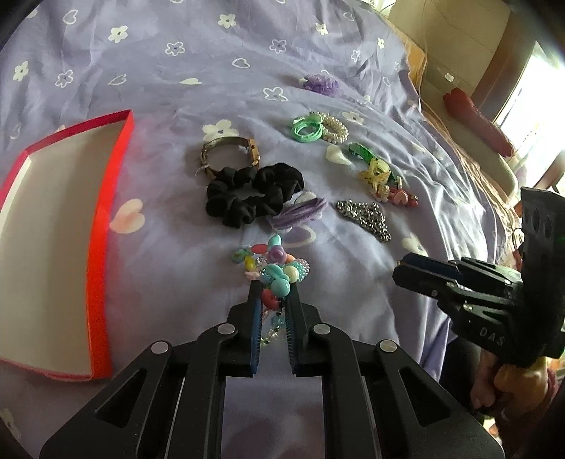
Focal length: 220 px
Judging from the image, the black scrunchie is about 7.2 centimetres long.
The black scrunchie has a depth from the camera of 17.9 centimetres.
